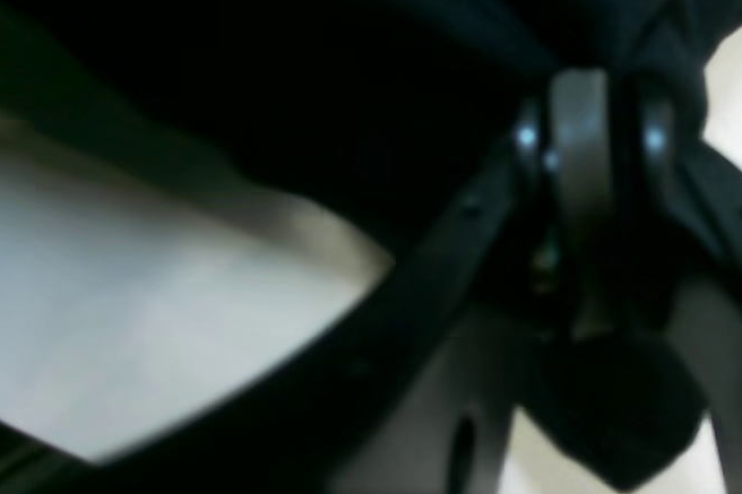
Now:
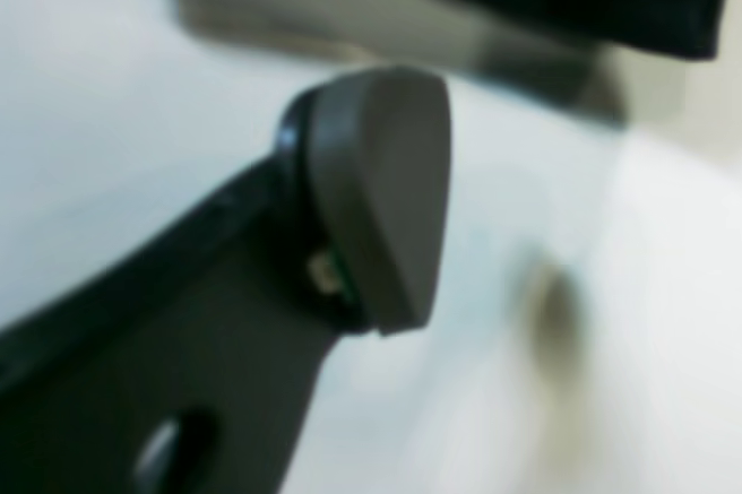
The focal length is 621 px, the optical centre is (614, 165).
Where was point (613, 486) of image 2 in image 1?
[519, 448]
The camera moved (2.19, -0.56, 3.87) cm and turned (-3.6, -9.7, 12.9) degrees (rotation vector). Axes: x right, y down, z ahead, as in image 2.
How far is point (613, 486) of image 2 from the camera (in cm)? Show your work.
Match in image 1: (519, 448)
Lens distortion: small
With the camera's turn undone = (519, 448) rotated by (3.6, 9.7, -12.9) degrees = (684, 404)
Shift in y = 404 - 486 = -82 px
Pixels from centre = 404 - 165 = 239 px
Depth = (focal length * move down - pixels from centre * move ahead) / shift = (621 * (-0.56) - 239 * 3.87) / (-82) = (-347.76 - 924.93) / (-82) = -1272.69 / (-82) = 15.5 cm
